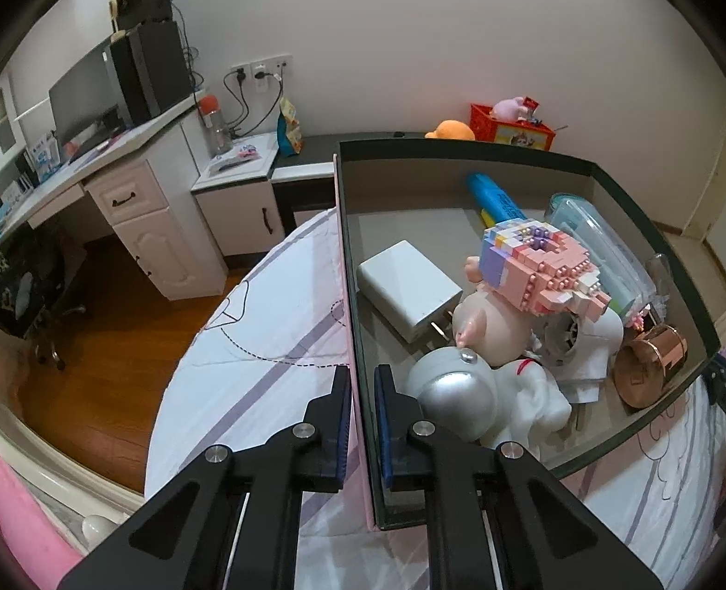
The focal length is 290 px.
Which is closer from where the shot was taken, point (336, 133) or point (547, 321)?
point (547, 321)

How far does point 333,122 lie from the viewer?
103.6 cm

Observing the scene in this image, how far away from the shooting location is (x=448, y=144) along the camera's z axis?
0.205 meters

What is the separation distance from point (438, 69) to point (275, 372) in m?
1.231

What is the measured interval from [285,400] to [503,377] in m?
0.104

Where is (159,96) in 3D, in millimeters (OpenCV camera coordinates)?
(-659, -654, 579)

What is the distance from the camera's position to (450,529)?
0.042 metres

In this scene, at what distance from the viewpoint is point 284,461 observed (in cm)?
6.3

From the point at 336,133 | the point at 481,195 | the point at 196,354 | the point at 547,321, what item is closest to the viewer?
the point at 547,321

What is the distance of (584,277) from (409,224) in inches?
5.70

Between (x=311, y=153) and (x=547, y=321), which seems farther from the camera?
(x=311, y=153)

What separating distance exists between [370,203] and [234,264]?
107.0cm

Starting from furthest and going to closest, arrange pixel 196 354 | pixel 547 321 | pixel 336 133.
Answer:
pixel 336 133 > pixel 196 354 > pixel 547 321

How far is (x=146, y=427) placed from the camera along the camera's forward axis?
0.743 meters

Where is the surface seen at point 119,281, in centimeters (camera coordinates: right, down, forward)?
(-136.8, -8.7, 117.5)

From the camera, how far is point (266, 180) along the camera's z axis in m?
0.837

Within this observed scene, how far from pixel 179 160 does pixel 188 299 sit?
60.2 centimetres

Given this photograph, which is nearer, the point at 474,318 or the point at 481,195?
the point at 474,318

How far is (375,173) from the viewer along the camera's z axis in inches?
8.45

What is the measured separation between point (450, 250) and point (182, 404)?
0.661ft

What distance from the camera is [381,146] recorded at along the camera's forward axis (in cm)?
20.1

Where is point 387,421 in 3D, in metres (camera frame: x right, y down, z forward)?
(0.008, 0.038, 0.081)

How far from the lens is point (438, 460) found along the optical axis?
0.207 ft
